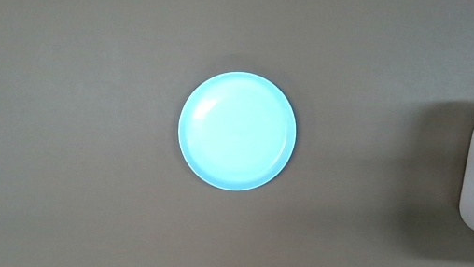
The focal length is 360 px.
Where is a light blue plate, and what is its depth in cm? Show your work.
Pixel: (237, 128)
Edges: (178, 131), (295, 131)
Span in the image = 295 − 178 = 117 px
Physical span ≈ 18.3 cm
Distance = focal length × physical span ÷ span in the image = 360 × 18.3 ÷ 117 = 56.3 cm
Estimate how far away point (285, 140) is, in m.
0.569
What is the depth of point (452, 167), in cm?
56.7
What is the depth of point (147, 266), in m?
0.639
